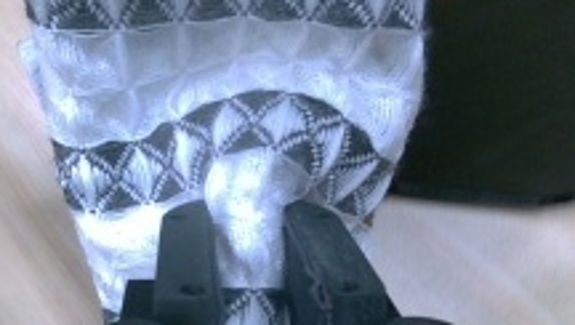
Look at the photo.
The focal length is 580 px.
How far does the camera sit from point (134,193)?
96mm
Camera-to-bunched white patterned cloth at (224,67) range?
97mm
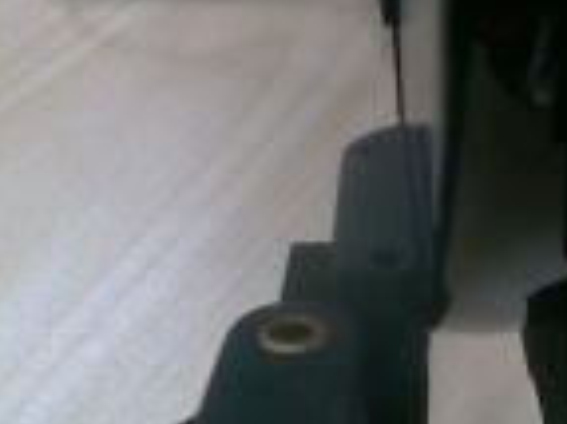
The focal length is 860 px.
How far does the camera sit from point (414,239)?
83mm
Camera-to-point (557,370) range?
80mm
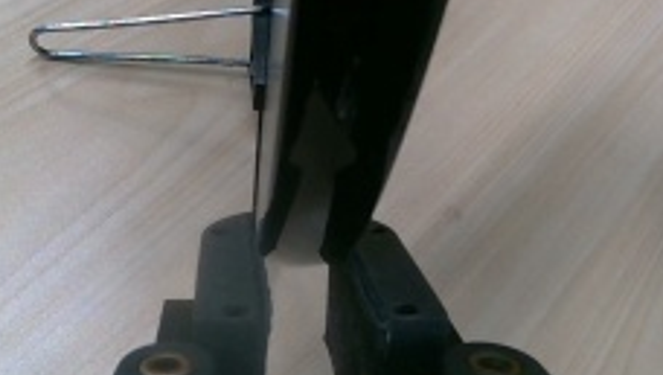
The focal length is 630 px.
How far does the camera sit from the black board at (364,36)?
62mm
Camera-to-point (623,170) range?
255mm
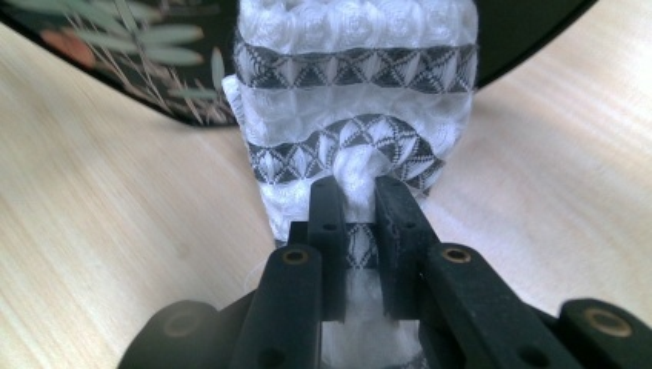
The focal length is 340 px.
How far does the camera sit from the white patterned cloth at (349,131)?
100mm
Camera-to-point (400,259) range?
76mm
